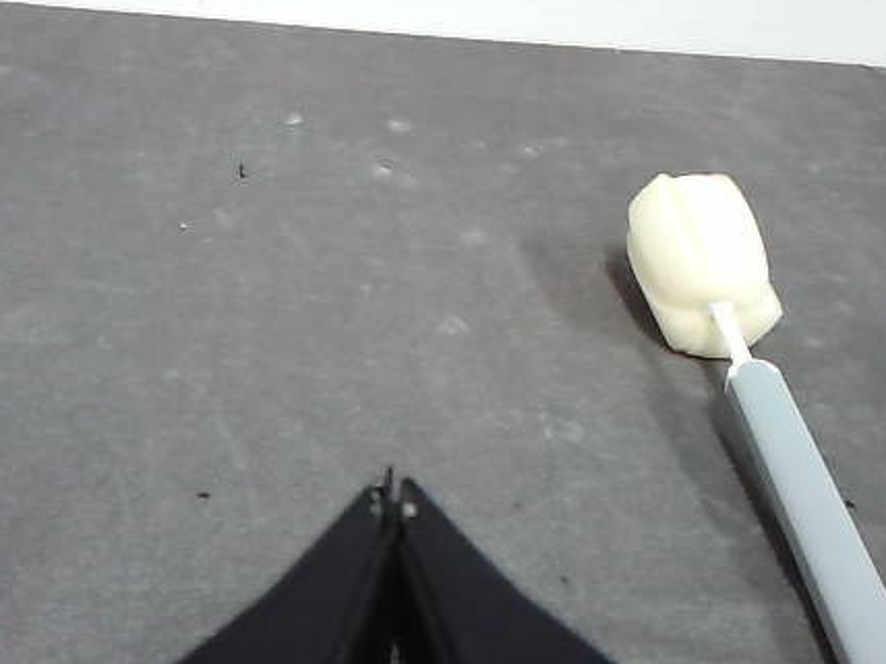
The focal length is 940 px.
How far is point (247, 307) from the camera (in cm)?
38.7
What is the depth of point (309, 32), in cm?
70.7
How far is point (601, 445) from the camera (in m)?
0.336
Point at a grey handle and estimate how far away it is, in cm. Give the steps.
Location: (862, 623)
Opposite edges: (793, 554), (853, 525)
Span in pixels = √((853 − 793)² + (554 − 525)²) = 67 px
Real span ≈ 1.9 cm
Distance from the camera = focal length × real span / span in pixels = 940 × 1.9 / 67 = 26.7 cm
